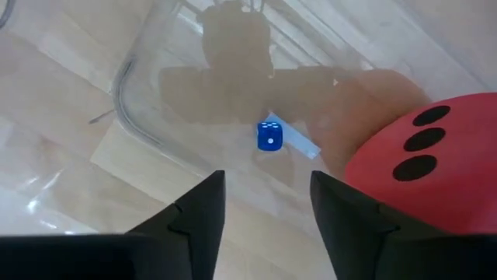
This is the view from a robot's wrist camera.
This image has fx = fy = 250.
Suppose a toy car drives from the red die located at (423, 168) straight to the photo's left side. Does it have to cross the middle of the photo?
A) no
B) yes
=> B
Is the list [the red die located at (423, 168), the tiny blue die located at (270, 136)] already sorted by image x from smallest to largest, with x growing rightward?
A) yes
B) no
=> B
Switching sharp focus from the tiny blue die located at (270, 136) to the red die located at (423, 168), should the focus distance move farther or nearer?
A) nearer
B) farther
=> A
